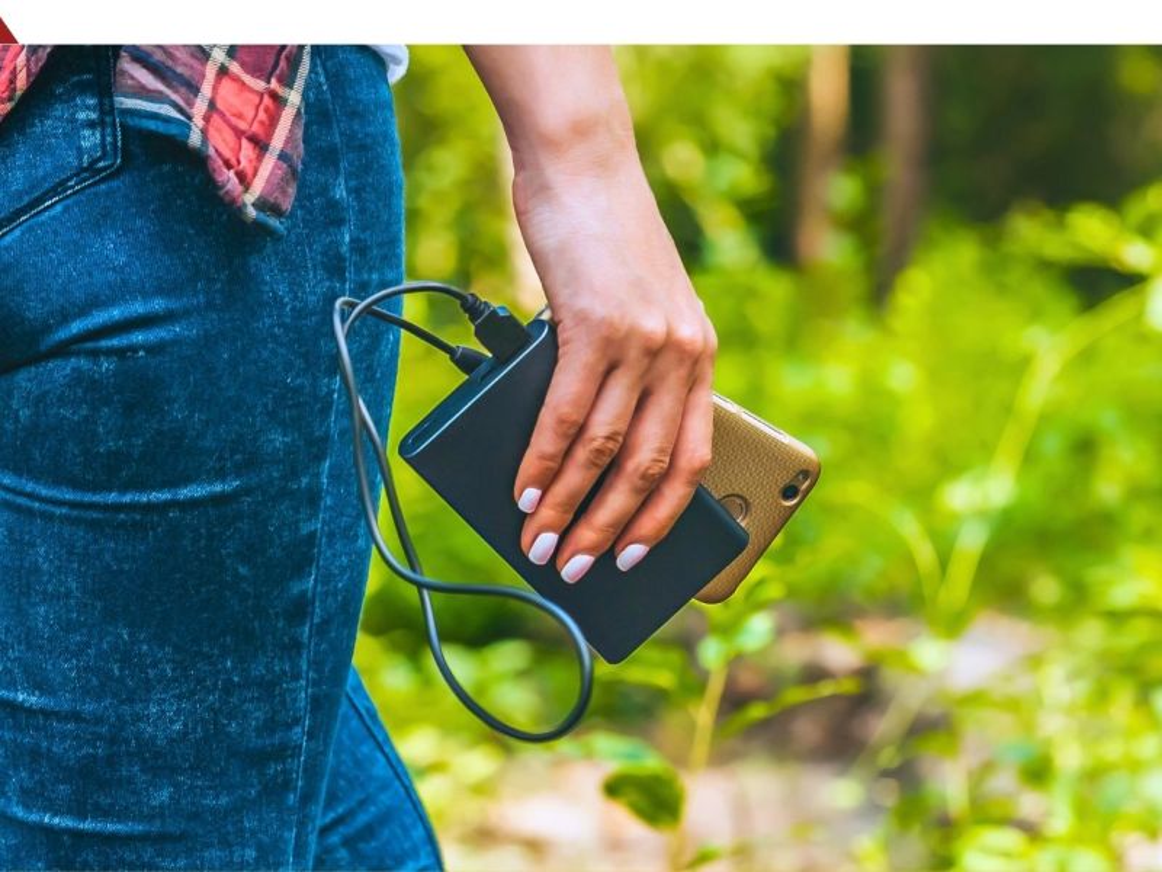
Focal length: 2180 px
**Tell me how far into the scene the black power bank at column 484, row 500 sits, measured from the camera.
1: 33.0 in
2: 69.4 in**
1: 33.0 in

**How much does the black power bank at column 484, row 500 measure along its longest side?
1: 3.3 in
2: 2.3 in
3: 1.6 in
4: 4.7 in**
4: 4.7 in

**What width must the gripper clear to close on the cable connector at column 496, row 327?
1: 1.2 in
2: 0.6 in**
2: 0.6 in

